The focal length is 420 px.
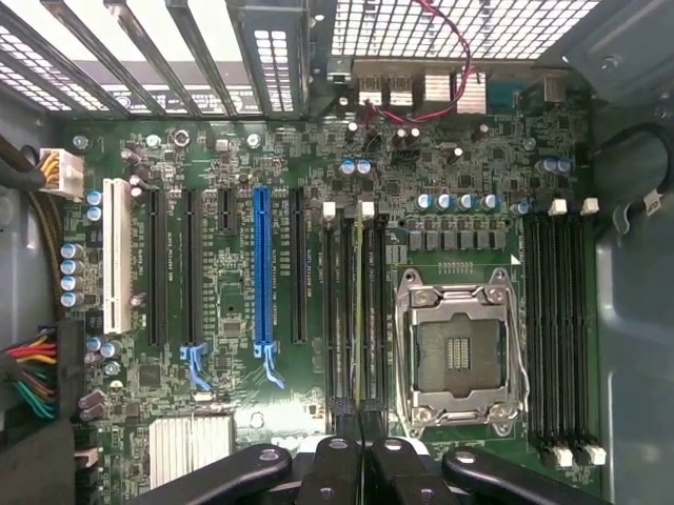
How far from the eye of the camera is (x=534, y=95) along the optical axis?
0.25 metres

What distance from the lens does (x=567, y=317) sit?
10.07 inches

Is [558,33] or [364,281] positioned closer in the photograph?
[558,33]

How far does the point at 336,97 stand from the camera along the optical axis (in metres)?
0.25

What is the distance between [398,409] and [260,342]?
0.09 m

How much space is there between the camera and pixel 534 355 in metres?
0.25

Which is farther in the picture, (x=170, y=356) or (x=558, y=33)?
(x=170, y=356)

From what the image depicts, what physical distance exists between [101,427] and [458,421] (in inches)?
8.32

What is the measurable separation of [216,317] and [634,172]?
255 millimetres

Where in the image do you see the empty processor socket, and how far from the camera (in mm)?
(461, 352), 253 mm

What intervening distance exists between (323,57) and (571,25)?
119mm

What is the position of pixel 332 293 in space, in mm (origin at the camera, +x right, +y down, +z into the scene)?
(-2, 21, 250)

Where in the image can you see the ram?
(358,315)

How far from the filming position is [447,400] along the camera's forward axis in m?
0.25

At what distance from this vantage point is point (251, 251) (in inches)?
9.79

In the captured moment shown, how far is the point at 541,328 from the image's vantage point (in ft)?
0.84

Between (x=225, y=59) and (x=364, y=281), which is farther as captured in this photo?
(x=364, y=281)

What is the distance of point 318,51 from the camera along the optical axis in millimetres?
211

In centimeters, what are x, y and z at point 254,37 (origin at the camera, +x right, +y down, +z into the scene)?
(-3.2, -8.5, 16.0)
